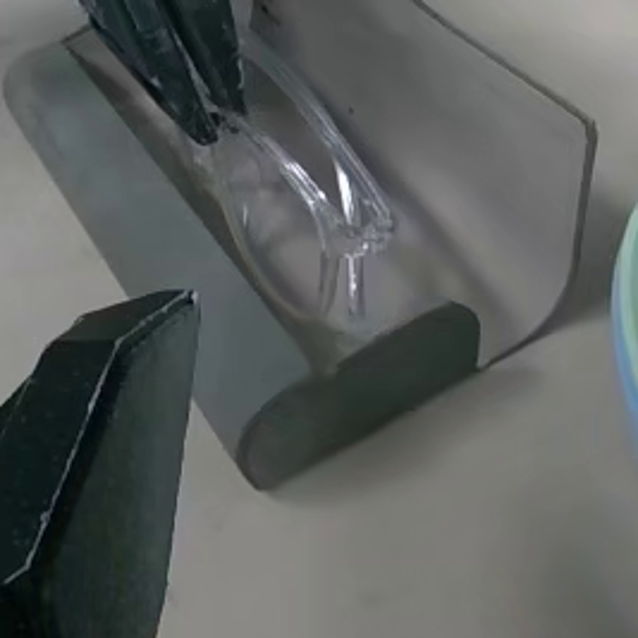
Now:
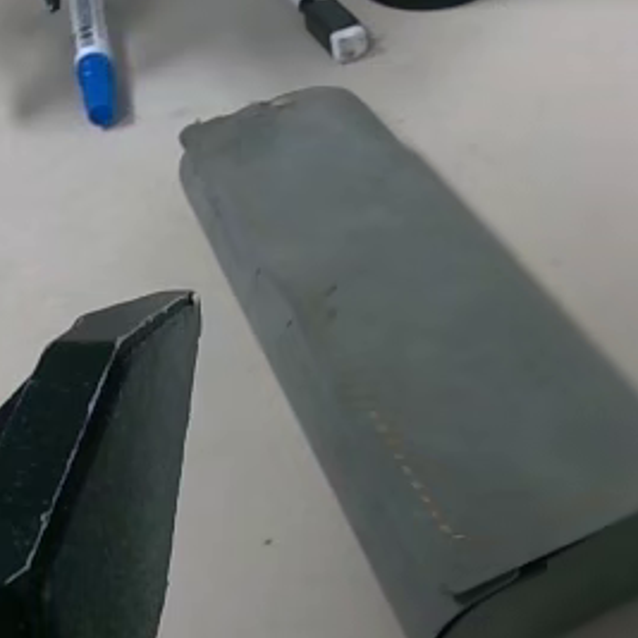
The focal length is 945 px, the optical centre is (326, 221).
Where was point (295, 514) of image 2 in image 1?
hidden
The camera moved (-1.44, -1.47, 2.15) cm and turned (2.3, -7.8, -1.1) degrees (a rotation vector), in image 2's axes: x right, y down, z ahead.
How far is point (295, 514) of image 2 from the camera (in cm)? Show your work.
Same point in image 1: hidden, so can't triangulate
Depth: about 19.0 cm
